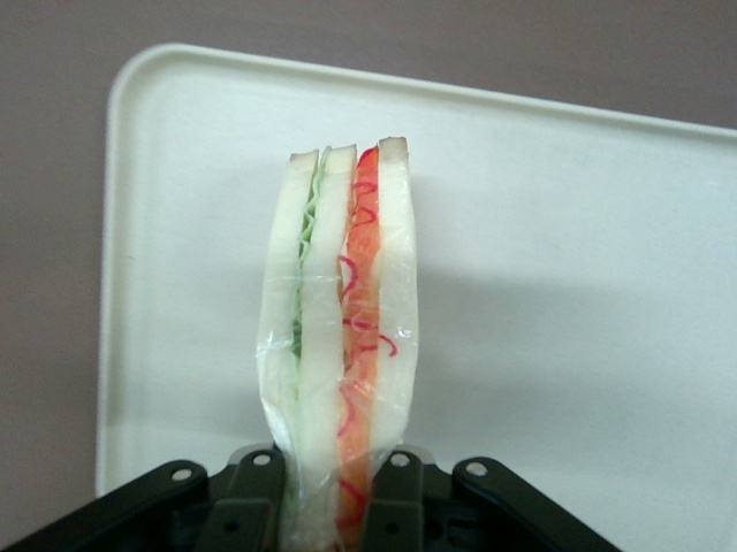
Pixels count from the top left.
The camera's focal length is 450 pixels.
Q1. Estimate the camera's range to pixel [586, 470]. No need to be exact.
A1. 255 millimeters

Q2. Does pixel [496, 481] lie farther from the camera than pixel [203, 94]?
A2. no

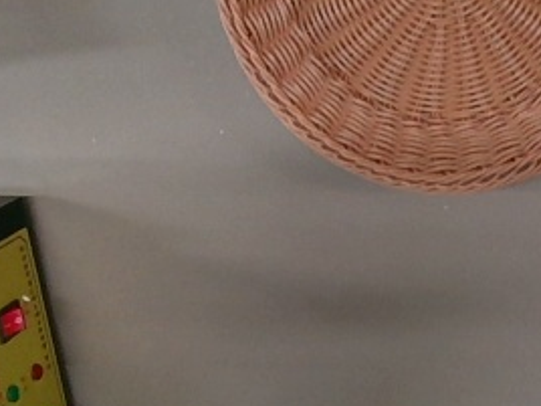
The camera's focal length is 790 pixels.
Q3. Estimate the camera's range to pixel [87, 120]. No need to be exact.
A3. 648 millimeters

